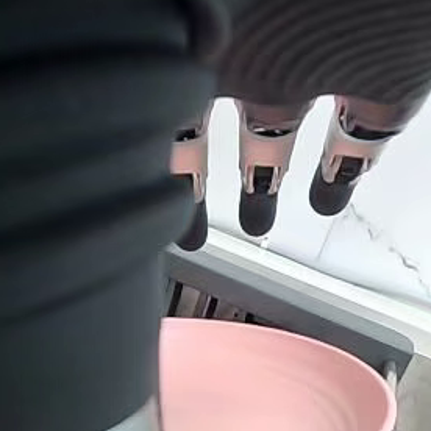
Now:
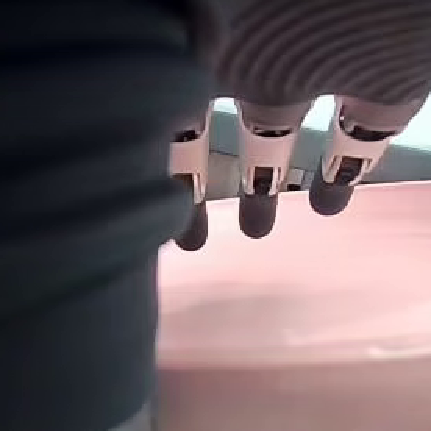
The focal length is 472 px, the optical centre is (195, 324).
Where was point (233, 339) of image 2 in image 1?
out of view
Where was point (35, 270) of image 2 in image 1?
on the gripper
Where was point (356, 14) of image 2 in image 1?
on the gripper
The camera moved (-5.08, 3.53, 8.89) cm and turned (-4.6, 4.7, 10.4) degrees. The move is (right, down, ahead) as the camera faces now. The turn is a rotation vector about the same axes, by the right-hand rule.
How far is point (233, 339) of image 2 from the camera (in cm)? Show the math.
In image 1: out of view, so can't triangulate
Depth by eye ≈ 17.1 cm
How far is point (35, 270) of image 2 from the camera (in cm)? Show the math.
In image 1: it moves with the camera, so can't triangulate
Depth by eye ≈ 4.2 cm
